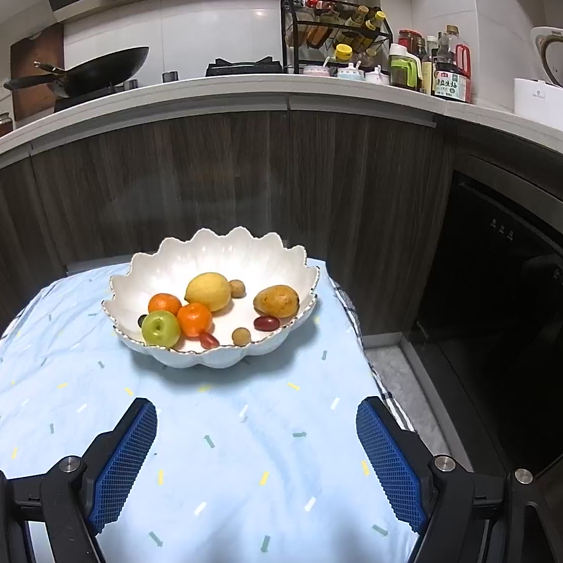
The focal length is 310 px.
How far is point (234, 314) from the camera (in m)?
0.43
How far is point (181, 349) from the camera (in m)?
0.38
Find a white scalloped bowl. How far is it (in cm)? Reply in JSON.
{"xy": [201, 255], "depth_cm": 49.7}
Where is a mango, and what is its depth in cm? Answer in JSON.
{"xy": [277, 301], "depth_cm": 37.5}
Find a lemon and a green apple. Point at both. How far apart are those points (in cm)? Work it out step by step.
Lemon: pixel (208, 291), depth ≈ 39.7 cm
Green apple: pixel (161, 328), depth ≈ 35.0 cm
Gap across the image ≈ 6.8 cm
Depth gap = 39.7 - 35.0 = 4.7 cm
Straight-line distance = √(gap across the image² + depth gap²) = √(6.8² + 4.7²) = 8.3 cm
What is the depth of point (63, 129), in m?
0.48
